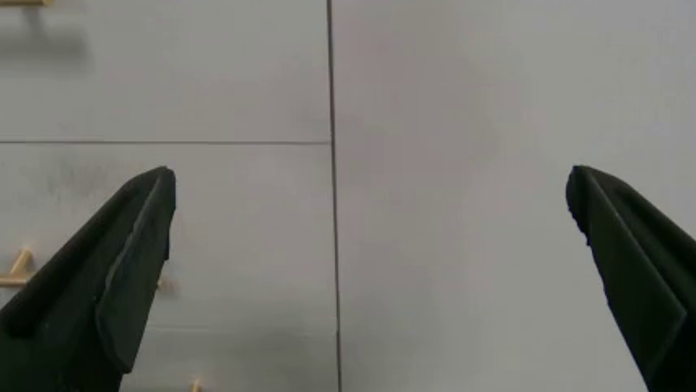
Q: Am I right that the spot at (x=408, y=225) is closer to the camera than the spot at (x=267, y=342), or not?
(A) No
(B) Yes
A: (B) Yes
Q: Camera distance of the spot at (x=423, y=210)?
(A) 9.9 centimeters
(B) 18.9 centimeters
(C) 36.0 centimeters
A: (C) 36.0 centimeters
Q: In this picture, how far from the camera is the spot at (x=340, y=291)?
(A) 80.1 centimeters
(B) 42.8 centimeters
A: (B) 42.8 centimeters
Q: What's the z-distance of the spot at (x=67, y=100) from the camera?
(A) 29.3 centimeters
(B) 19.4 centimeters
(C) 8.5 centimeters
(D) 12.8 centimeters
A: (A) 29.3 centimeters
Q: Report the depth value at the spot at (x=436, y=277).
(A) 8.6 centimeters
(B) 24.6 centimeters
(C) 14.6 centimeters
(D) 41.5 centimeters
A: (D) 41.5 centimeters
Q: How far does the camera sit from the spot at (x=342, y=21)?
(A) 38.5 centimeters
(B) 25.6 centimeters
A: (B) 25.6 centimeters
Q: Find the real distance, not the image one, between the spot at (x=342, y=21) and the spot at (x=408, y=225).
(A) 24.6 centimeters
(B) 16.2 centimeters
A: (B) 16.2 centimeters
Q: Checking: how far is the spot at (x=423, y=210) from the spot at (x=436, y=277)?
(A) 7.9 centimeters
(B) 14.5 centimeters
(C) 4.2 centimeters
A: (A) 7.9 centimeters
